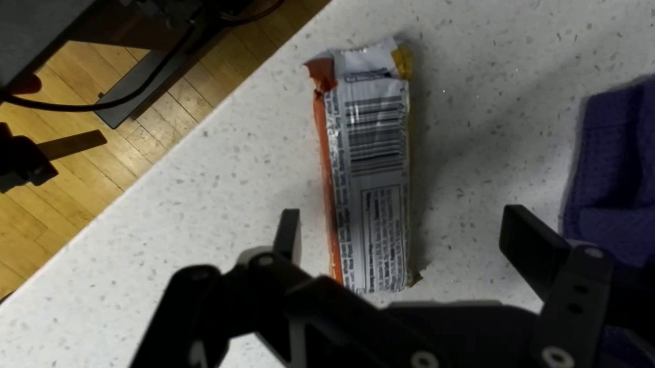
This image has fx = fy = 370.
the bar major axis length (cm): 11.3
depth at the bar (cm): 15.9
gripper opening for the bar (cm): 3.8
